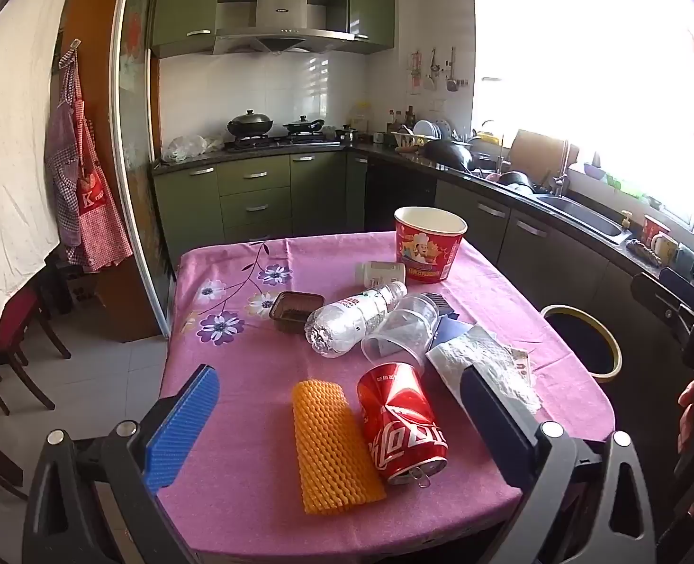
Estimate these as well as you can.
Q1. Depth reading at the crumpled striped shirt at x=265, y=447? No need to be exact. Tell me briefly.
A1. I can't find the crumpled striped shirt in this picture.

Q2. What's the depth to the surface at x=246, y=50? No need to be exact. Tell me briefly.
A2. Somewhere near 156 cm.

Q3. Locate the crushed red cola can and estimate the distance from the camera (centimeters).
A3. x=399, y=427, 21 cm

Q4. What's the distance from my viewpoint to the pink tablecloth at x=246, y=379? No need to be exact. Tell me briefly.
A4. Maybe 32 cm.

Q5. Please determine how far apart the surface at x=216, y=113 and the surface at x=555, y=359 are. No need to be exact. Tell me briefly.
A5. About 235 cm.

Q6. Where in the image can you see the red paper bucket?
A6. x=428, y=241

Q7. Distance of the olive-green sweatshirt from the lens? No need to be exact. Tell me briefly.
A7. I can't tell, because I don't see any olive-green sweatshirt.

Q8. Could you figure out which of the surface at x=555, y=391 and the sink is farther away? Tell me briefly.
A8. Looks like the sink.

